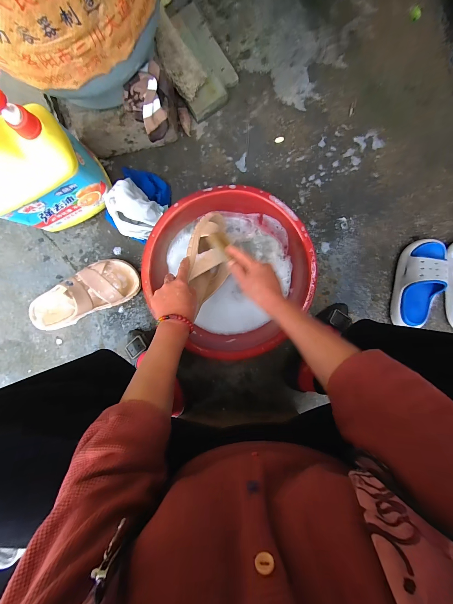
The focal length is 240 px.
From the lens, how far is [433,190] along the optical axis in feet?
1.974

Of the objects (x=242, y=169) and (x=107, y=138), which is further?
(x=242, y=169)

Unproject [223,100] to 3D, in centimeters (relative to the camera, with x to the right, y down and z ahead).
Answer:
(-0.6, -45.5, 55.2)

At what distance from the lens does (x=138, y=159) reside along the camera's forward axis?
61.1 centimetres

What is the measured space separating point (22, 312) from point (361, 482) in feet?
2.630

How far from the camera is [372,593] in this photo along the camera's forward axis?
0.127 m

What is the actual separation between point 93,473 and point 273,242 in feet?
1.768

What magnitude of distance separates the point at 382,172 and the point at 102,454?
2.630ft

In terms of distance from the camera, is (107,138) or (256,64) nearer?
(107,138)

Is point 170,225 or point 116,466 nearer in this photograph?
point 116,466

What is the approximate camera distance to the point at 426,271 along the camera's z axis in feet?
1.818

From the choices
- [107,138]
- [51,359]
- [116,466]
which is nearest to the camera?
[116,466]

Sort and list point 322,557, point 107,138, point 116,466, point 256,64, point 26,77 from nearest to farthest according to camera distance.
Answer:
point 322,557
point 116,466
point 26,77
point 107,138
point 256,64

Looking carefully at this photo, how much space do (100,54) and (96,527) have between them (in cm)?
57.0

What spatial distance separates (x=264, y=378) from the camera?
639mm

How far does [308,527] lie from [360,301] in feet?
1.837

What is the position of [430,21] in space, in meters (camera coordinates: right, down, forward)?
(0.465, -0.639, 0.557)

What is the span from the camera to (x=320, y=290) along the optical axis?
24.94 inches

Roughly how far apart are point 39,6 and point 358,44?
2.160 feet

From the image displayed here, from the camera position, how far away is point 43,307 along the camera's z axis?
621mm

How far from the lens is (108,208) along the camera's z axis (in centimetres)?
56.1

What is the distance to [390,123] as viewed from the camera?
599mm

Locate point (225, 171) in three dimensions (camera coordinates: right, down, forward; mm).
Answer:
(-2, -326, 612)
